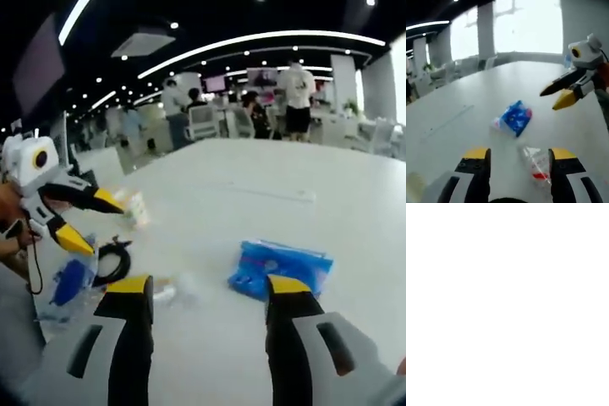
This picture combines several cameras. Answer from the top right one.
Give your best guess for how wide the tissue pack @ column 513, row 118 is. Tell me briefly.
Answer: Approximately 8.2 centimeters.
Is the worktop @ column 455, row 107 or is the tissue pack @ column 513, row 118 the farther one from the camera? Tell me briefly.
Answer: The worktop is the more distant one.
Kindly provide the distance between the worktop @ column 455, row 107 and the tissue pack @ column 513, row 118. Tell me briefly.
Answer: It comes to 31.4 centimeters.
